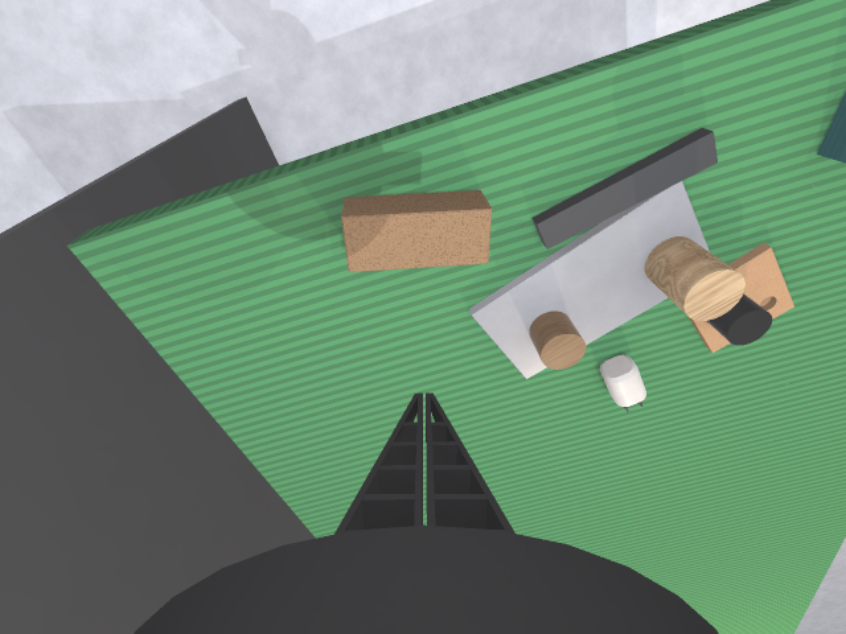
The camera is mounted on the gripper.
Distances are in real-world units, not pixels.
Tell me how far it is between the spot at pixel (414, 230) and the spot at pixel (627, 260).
158mm.

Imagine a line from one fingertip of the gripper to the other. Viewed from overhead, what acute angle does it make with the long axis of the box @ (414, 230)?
1°.

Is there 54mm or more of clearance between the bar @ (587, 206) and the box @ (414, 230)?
Nope.

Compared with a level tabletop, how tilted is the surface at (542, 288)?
0°.

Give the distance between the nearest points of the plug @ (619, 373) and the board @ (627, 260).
32mm.

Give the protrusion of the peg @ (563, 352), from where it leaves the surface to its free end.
29mm.

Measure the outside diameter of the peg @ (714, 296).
37mm.

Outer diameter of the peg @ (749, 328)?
32mm.

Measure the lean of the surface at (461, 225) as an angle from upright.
90°.

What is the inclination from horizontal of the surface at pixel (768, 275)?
0°.

